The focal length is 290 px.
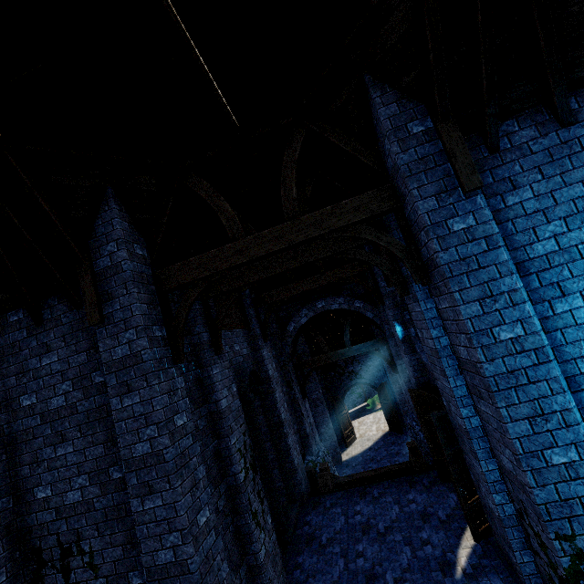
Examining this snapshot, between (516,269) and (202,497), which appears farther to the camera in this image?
(202,497)

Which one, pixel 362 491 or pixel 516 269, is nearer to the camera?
pixel 516 269

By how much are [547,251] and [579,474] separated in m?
2.68

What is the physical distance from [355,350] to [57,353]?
35.7 feet

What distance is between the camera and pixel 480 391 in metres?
3.92

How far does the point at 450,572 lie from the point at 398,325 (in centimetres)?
568

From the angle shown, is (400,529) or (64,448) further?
(400,529)

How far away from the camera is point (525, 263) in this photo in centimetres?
391

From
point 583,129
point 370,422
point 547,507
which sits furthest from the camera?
point 370,422

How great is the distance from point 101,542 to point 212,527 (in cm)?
177

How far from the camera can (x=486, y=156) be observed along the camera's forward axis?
13.6 feet

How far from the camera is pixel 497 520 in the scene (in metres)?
5.16

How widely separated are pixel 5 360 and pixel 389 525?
9.16 meters

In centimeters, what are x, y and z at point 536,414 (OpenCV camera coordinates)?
(290, 146, 347)

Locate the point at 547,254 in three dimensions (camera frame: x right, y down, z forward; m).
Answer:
(3.38, -0.50, 3.87)

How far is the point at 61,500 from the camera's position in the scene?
484 centimetres

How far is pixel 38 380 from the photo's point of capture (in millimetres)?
5156

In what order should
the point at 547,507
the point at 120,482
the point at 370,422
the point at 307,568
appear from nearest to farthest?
the point at 547,507 < the point at 120,482 < the point at 307,568 < the point at 370,422

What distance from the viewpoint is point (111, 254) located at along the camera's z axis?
479cm

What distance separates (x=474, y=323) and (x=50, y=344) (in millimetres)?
6784

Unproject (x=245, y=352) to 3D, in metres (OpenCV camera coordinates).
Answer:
(-1.48, 1.91, 9.19)

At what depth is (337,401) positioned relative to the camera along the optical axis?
20.7 m

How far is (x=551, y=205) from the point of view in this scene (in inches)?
154
